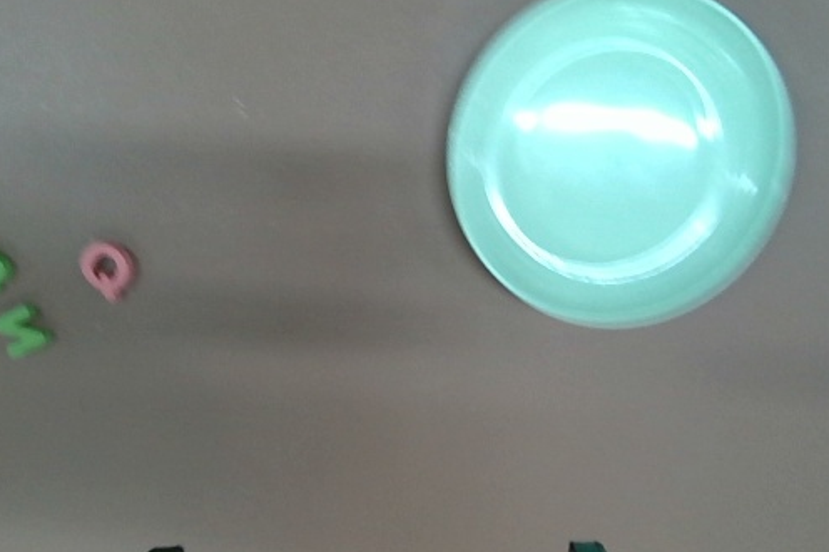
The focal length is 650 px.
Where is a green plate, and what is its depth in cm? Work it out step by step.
Position in the image: (622, 149)
Endpoints: (496, 276), (746, 26)
Size in pixels = √((746 - 496)² + (276 - 26)²) = 354 px
Physical size ≈ 19.7 cm
Distance = focal length × physical size / size in pixels = 650 × 19.7 / 354 = 36.2 cm
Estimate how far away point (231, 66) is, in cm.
40.0
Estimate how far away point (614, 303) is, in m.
0.410
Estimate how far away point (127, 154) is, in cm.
41.8
